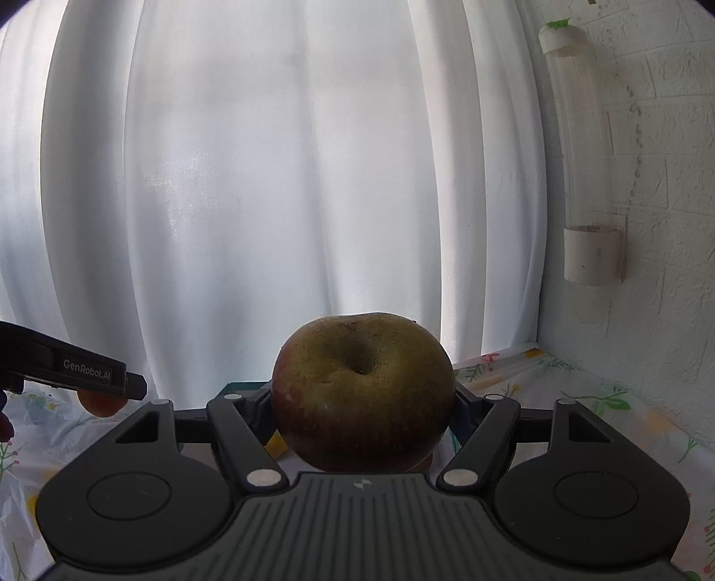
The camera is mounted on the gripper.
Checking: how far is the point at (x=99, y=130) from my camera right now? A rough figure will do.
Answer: 328 mm
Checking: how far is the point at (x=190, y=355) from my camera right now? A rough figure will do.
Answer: 470 mm
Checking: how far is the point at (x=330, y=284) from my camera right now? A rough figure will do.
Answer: 497 mm
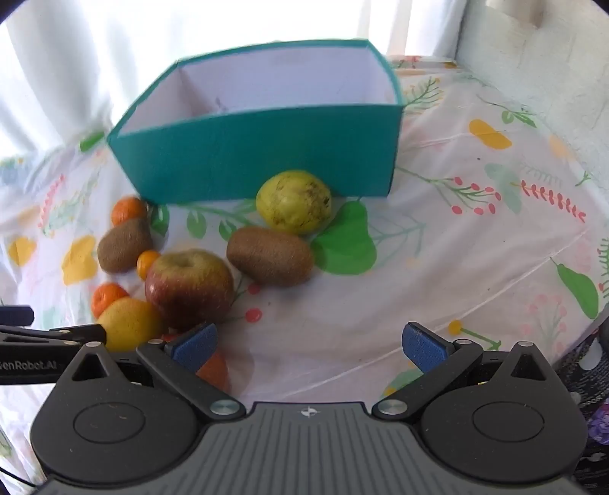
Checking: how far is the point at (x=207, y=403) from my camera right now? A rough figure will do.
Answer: 57 mm
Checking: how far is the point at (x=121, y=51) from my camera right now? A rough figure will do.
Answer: 296 mm
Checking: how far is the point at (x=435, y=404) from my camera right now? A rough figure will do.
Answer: 54 mm
